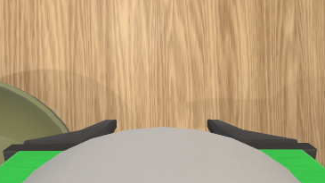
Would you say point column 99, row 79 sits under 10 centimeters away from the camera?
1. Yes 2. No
2.
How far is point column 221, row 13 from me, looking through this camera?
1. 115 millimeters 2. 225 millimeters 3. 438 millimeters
2.
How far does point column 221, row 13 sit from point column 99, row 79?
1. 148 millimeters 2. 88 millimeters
1.
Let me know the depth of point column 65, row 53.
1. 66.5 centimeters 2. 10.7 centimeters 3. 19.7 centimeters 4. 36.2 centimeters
3.
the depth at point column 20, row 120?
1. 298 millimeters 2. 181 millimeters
2.
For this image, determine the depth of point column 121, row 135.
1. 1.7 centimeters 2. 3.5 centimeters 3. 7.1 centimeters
2.
